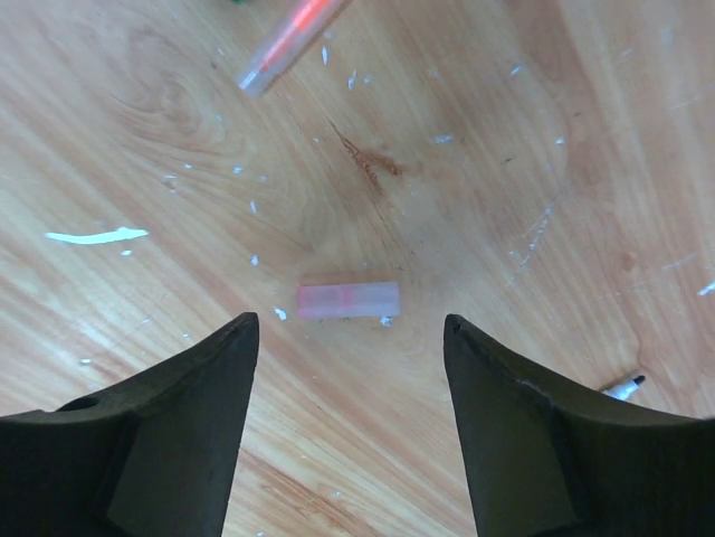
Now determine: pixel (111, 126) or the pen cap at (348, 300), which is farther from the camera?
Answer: pen cap at (348, 300)
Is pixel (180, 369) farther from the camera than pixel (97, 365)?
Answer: no
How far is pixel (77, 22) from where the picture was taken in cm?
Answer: 11.9
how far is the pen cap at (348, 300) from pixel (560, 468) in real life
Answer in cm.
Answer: 11.3
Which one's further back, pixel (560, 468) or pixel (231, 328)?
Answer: pixel (231, 328)
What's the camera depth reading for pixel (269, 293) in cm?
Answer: 17.0
